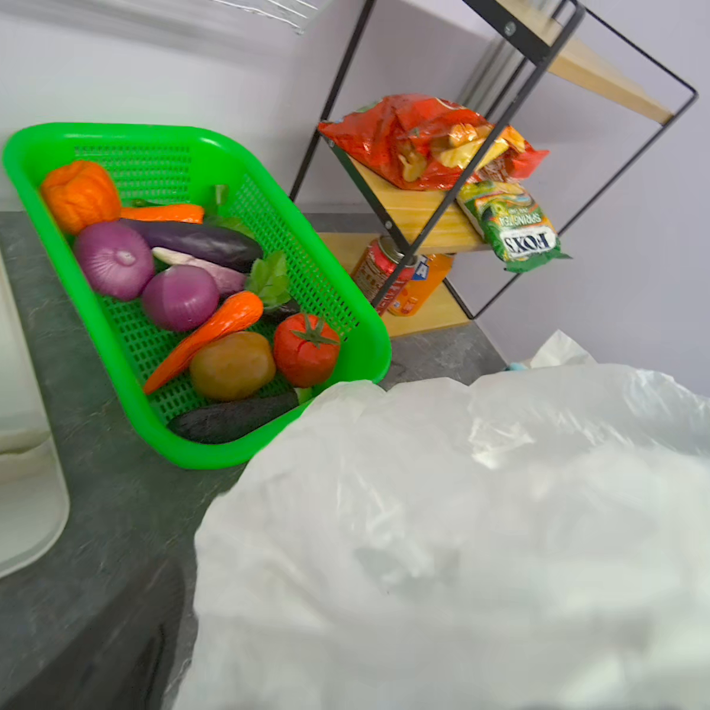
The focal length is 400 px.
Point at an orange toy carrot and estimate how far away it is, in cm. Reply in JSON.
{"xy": [243, 309], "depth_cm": 42.0}
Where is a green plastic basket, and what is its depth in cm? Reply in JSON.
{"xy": [168, 164], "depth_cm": 48.3}
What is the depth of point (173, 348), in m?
0.419
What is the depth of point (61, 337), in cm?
38.1
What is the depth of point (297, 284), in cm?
48.7
